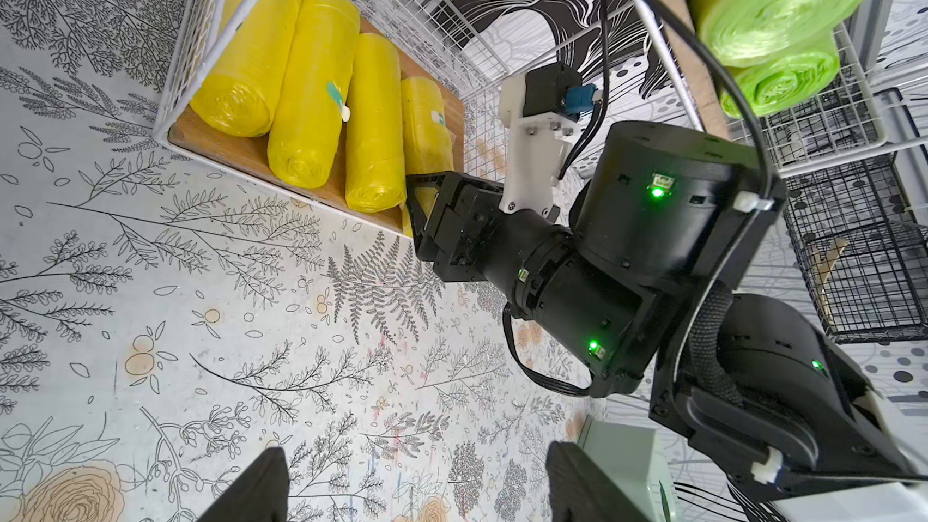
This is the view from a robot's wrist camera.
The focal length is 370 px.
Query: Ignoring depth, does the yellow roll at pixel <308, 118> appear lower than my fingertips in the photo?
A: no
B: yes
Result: A
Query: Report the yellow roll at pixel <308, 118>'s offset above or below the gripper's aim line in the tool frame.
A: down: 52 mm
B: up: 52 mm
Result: B
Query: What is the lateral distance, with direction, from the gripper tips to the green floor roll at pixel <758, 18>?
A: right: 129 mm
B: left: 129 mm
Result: A
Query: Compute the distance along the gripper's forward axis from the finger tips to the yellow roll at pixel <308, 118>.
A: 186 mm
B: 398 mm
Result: A
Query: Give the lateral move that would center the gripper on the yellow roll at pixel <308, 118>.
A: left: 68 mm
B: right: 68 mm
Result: A
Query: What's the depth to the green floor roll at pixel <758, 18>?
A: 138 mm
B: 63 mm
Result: A
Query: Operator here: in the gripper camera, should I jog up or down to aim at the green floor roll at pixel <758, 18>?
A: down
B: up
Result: B
